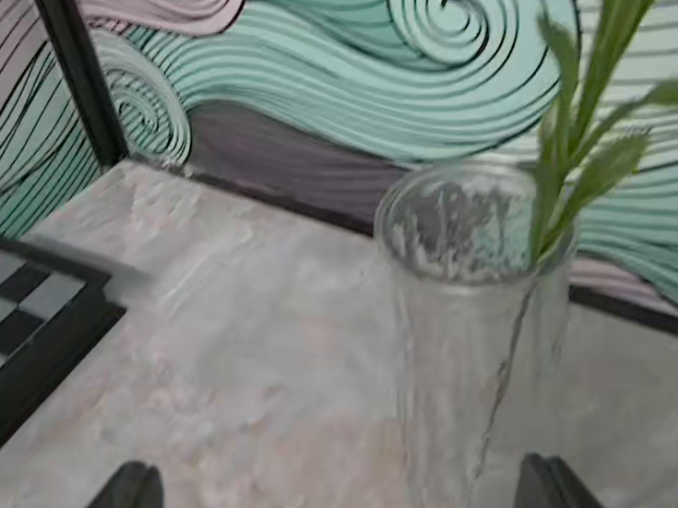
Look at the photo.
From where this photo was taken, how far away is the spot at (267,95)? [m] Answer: 0.55 metres.
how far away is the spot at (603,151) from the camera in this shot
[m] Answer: 0.22 metres.
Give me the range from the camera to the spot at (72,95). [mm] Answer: 667 millimetres.
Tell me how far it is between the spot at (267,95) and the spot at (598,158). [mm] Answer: 385 millimetres.
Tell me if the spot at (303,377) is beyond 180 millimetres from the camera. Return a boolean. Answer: True
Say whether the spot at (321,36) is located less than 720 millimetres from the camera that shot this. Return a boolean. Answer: True
